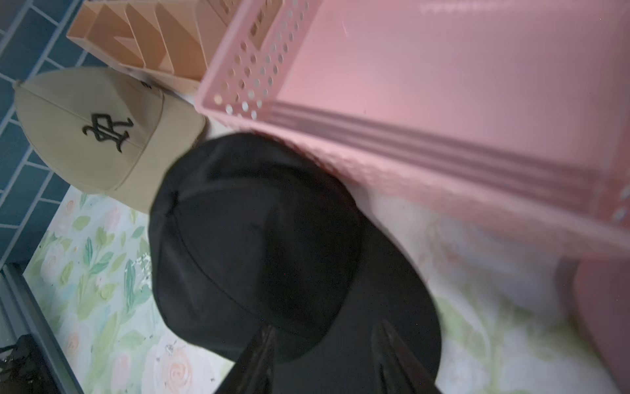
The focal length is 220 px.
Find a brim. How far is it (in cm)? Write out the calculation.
Location: (182, 123)
Endpoints: (129, 206), (188, 103)
Size in pixels = sqrt((188 - 129)^2 + (206 - 103)^2) = 119 px
True size ≈ 17.0 cm
Distance = focal length * true size / size in pixels = 220 * 17.0 / 119 = 31.4 cm
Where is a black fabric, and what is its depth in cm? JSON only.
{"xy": [267, 248], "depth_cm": 14.0}
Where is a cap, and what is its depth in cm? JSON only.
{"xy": [108, 130], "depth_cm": 29.1}
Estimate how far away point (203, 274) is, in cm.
13.7
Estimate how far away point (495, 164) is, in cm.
18.5
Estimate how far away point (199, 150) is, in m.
0.179
